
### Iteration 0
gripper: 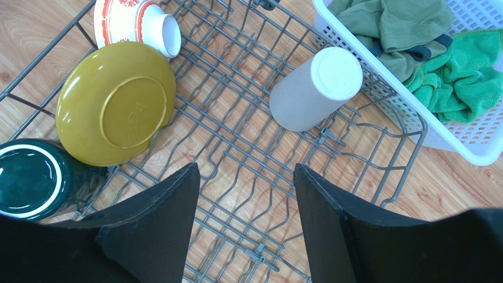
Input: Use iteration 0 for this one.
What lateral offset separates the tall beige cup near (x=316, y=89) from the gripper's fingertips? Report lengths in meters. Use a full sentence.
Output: To line the gripper up with the tall beige cup near (x=316, y=89), it needs to move 0.071m to the right.

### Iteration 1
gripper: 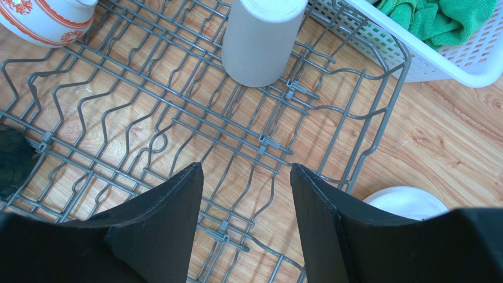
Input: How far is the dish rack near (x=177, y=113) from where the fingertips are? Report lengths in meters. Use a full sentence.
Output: The gap from the gripper tips to the dish rack near (x=177, y=113) is around 0.203m.

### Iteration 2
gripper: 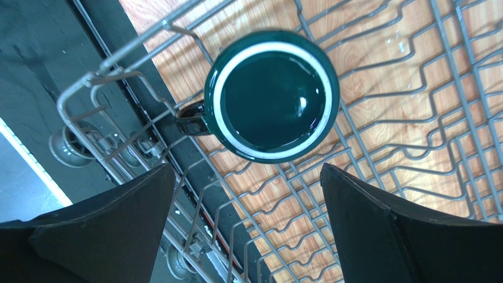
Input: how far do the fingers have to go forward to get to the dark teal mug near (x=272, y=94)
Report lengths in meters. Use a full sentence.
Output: The along-axis distance from the fingertips to the dark teal mug near (x=272, y=94) works out to 0.032m.
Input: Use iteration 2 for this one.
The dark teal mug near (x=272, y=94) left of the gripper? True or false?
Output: false
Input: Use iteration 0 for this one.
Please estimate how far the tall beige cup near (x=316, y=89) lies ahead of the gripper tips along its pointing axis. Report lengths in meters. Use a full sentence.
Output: The axial distance from the jaws to the tall beige cup near (x=316, y=89) is 0.128m.
